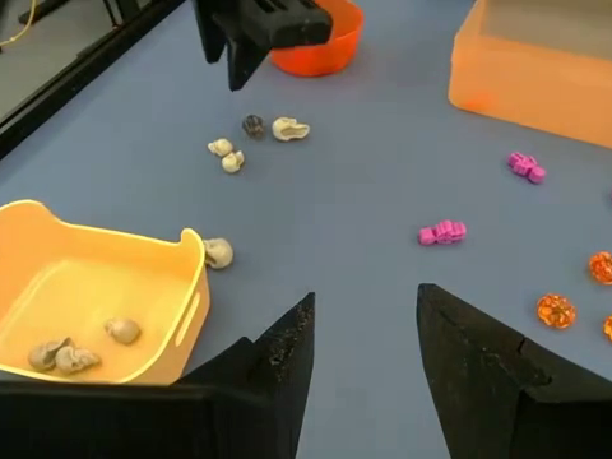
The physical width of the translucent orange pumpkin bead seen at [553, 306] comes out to 25 mm.
